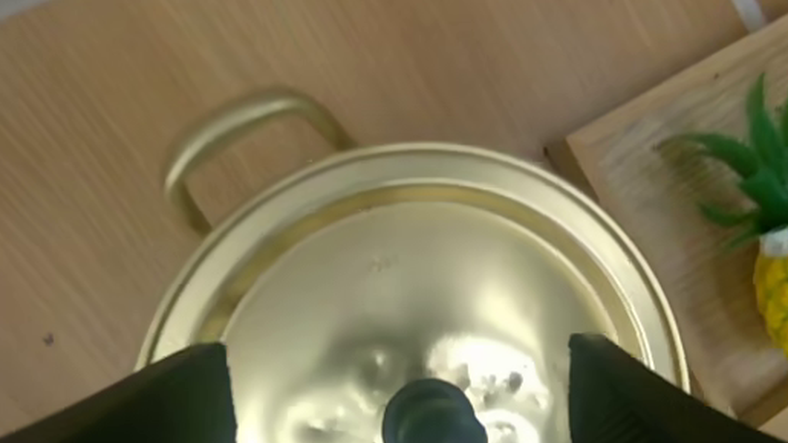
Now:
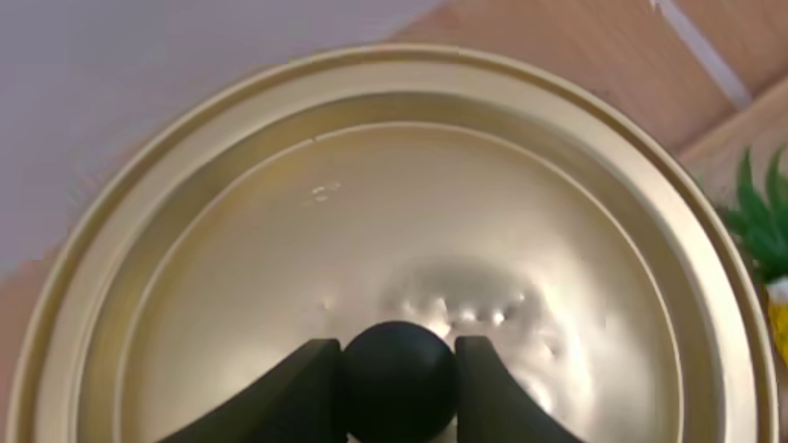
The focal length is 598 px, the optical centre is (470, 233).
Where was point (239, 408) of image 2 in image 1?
on the gripper
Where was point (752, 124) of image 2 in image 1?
[764, 50]
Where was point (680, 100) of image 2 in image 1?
[687, 11]
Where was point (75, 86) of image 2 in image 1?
out of view
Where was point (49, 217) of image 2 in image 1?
out of view
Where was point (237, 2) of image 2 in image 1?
out of view
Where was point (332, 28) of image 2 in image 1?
out of view
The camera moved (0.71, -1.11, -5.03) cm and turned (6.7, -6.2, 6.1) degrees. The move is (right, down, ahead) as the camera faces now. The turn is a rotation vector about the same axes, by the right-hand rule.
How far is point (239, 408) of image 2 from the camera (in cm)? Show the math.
Same point in image 1: it moves with the camera, so can't triangulate
Depth: about 9.1 cm
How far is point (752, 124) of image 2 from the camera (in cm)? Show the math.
Same point in image 1: (764, 50)
Lens distortion: small
With the camera's turn undone = (764, 50) rotated by (-6.7, 6.2, -6.1) degrees = (819, 82)
Shift in x = 819 - 752 = 67 px
Pixels from centre = 819 - 470 = 349 px
Depth = (focal length * move right - pixels from centre * move ahead) / shift = (598 * 0.71 - 349 * (-5.03)) / 67 = (424.58 - (-1755.47)) / 67 = 2180.05 / 67 = 32.5 cm
